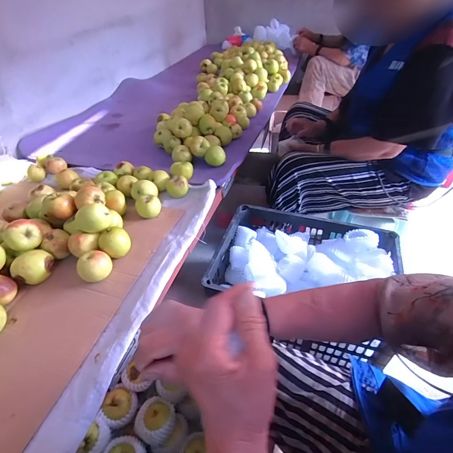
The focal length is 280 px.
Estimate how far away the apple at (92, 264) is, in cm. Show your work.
Opposite edges: (76, 266), (113, 266)
True size ~ 7.4 cm
Size in the image = 113 - 76 = 37 px
Distance from the camera = focal length * true size / size in the image = 280 * 7.4 / 37 = 56.0 cm
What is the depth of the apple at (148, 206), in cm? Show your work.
Opposite edges: (135, 206), (161, 206)
True size ~ 6.8 cm
Size in the image = 161 - 135 = 26 px
Distance from the camera = focal length * true size / size in the image = 280 * 6.8 / 26 = 73.2 cm
